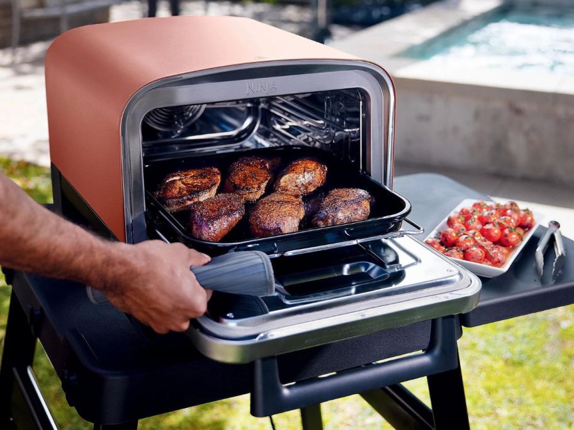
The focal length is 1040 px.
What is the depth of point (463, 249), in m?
1.676
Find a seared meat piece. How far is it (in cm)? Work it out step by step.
Location: (189, 187)
Opposite edges: (159, 198), (220, 175)
Span in pixels = √((220 - 159)² + (198 - 175)²) = 65 px
Real span ≈ 10.1 cm
Depth = focal length · real span / span in pixels = 1040 · 10.1 / 65 = 161.6 cm
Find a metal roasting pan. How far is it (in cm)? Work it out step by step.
Location: (287, 242)
Opposite edges: (148, 200), (408, 212)
Span in pixels = √((408 - 148)² + (212 - 200)²) = 260 px
Real span ≈ 37.1 cm
Depth = focal length · real span / span in pixels = 1040 · 37.1 / 260 = 148.4 cm
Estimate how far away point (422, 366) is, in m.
1.440
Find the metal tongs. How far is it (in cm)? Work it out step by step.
Location: (557, 249)
Opposite edges: (552, 278), (554, 220)
Span in pixels = √((554 - 552)² + (278 - 220)²) = 58 px
Real span ≈ 9.2 cm
Depth = focal length · real span / span in pixels = 1040 · 9.2 / 58 = 165.0 cm
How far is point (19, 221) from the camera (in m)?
1.265
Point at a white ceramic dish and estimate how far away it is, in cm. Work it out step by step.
Location: (480, 266)
Opposite edges: (431, 231), (519, 253)
Span in pixels = √((519 - 431)² + (253 - 231)²) = 91 px
Real span ≈ 14.0 cm
Depth = focal length · real span / span in pixels = 1040 · 14.0 / 91 = 160.0 cm
